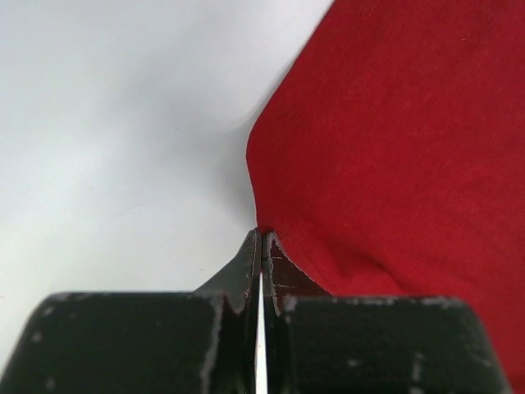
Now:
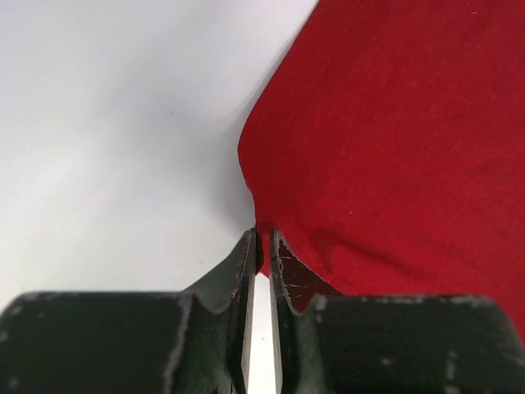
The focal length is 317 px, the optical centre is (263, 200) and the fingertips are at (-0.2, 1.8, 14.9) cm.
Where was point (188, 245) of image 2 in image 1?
[196, 246]
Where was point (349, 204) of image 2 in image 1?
[343, 217]
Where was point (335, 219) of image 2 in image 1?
[331, 231]
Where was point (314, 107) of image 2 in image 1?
[312, 125]
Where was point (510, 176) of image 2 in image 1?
[500, 192]
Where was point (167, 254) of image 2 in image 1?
[175, 256]
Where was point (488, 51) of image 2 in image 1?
[477, 74]
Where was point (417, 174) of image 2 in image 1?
[409, 189]
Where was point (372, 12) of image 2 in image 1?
[366, 38]
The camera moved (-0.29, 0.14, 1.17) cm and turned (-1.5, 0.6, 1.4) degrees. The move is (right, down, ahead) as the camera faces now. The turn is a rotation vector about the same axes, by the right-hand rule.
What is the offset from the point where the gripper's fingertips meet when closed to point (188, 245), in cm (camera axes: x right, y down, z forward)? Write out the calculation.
Same point in image 1: (196, 246)
Lens distortion: small
Corrected for the turn = (196, 246) rotated by (1.5, -0.6, -1.4) degrees = (194, 239)
Shift in x = 194 - 188 = 6 px, too small to triangulate
Estimated depth ≈ 18.9 cm
Right of the camera = (x - centre x) * depth / focal length = (188 - 263) * 18.9 / 317 = -4.5 cm
Down from the camera = (y - centre y) * depth / focal length = (245 - 200) * 18.9 / 317 = 2.7 cm
From the fingertips = (right, down, depth) - fingertips = (-4.5, 2.7, 18.9) - (-0.2, 1.8, 14.9) = (-4.3, 0.9, 4.0) cm
Between the fingers? no
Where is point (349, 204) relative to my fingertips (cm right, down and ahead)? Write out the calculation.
Same point in image 1: (343, 217)
Lens distortion: small
Corrected for the turn = (343, 217) rotated by (1.5, -0.6, -1.4) degrees = (340, 207)
Shift in x = 340 - 349 = -9 px, too small to triangulate
Estimated depth ≈ 21.4 cm
Right of the camera = (x - centre x) * depth / focal length = (349 - 263) * 21.4 / 317 = 5.8 cm
Down from the camera = (y - centre y) * depth / focal length = (204 - 200) * 21.4 / 317 = 0.3 cm
From the fingertips = (right, down, depth) - fingertips = (5.8, 0.3, 21.4) - (-0.2, 1.8, 14.9) = (6.0, -1.5, 6.5) cm
Between the fingers? no
